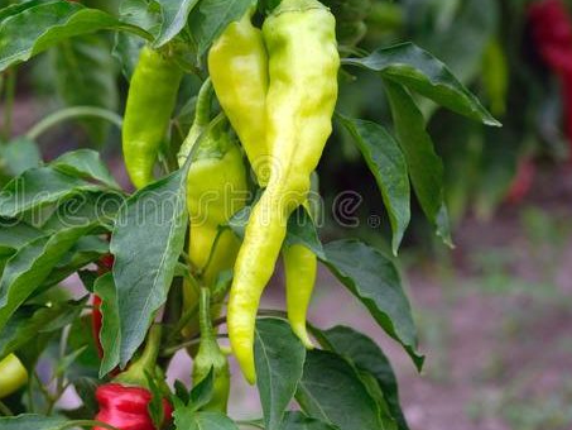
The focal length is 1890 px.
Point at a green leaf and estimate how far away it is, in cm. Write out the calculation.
Position in the image: (145, 257)
Edge pixels: (120, 363), (166, 176)
Span in pixels = √((166 - 120)² + (363 - 176)²) = 193 px
Physical span ≈ 8.0 cm
Depth = focal length × physical span / span in pixels = 1890 × 8.0 / 193 = 78.3 cm
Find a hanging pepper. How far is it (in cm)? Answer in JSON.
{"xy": [288, 142], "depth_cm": 79.7}
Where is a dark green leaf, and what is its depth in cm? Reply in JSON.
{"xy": [32, 30], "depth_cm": 81.6}
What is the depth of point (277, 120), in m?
0.802
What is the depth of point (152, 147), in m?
0.881
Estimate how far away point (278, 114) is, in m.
0.802
